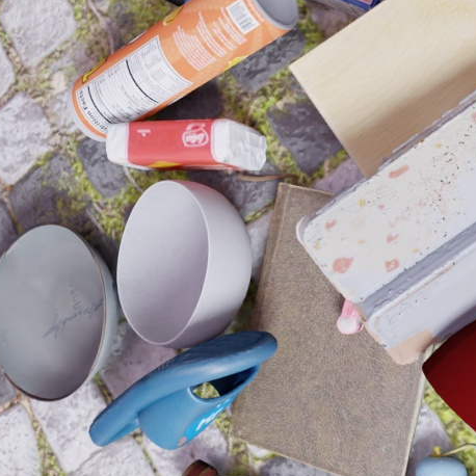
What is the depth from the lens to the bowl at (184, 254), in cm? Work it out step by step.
Opposite edges: (184, 180), (184, 348)
Actual size parallel to the image plane ≈ 13.7 cm
Size in pixels = 348 - 180 = 168 px
Focal length ≈ 950 px
Depth = focal length * actual size / size in pixels = 950 * 13.7 / 168 = 77.5 cm
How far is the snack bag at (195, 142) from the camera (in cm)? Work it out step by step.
Opposite edges: (104, 143), (266, 146)
Actual size parallel to the image plane ≈ 13.5 cm
Size in pixels = sqrt((266 - 104)^2 + (146 - 143)^2) = 162 px
Depth = focal length * actual size / size in pixels = 950 * 13.5 / 162 = 79.2 cm
